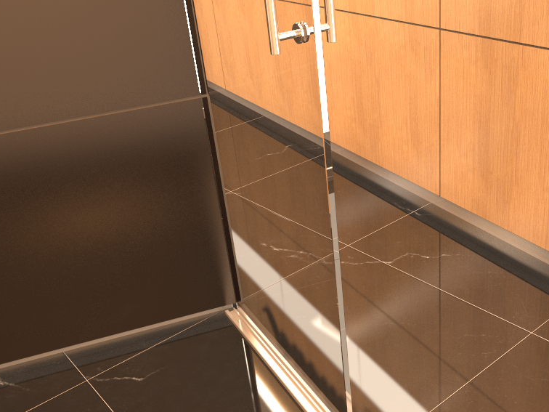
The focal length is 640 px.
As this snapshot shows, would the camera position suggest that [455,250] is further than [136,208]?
Yes

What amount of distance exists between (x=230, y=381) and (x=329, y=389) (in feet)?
1.55

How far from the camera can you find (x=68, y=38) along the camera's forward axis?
6.91 ft

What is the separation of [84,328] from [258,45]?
1.39 metres

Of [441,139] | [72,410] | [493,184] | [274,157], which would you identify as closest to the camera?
[274,157]

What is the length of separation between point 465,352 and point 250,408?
80cm

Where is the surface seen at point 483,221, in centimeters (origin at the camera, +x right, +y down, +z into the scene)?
(100, 7, 306)

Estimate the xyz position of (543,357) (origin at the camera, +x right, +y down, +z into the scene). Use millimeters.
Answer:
(948, 535, 2220)

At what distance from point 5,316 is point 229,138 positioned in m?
1.09

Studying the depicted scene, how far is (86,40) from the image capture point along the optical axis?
2.12 meters

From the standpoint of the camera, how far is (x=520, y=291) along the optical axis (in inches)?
102

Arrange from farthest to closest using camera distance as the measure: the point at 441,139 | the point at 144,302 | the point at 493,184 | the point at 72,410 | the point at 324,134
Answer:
the point at 441,139 > the point at 493,184 > the point at 144,302 > the point at 72,410 > the point at 324,134

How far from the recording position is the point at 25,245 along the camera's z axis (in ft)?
7.65

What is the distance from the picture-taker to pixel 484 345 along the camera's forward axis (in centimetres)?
232

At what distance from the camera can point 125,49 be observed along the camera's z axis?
2165mm

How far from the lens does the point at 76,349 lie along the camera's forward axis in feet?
8.55

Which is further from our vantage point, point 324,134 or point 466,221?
point 466,221

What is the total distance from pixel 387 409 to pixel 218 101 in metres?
1.16

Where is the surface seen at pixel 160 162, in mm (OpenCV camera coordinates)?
(-412, -157, 2348)

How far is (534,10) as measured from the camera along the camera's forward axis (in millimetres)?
2366

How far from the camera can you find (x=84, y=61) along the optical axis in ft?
7.03

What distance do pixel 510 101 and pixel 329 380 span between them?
55.3 inches

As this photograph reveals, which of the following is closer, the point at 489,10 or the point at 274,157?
the point at 274,157
